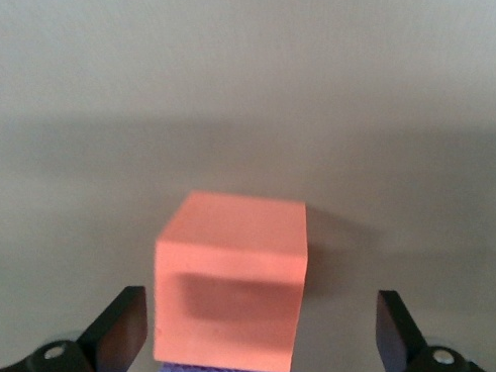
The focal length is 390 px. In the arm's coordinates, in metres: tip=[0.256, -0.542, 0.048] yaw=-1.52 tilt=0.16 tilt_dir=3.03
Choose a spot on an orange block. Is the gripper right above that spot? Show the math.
Orange block: pixel (230, 279)
Where the gripper would land: (262, 309)
Error right in the image ≈ -0.011 m
Error up in the image ≈ 0.018 m
Image right, in the arm's axes = (cos(yaw), sin(yaw)) = (cos(-1.52), sin(-1.52)) = (0.051, -0.999)
Image up, in the arm's axes = (-sin(yaw), cos(yaw)) = (0.999, 0.051)
Move = error right × image right + error up × image up = -0.011 × (0.051, -0.999) + 0.018 × (0.999, 0.051) = (0.017, 0.012) m
New position = tip + move = (0.256, -0.542) + (0.017, 0.012) = (0.273, -0.530) m
Length of the move = √(0.017² + 0.012²) = 0.021 m
Lined up (within 0.02 m)? 0.021 ≥ 0.02, so no
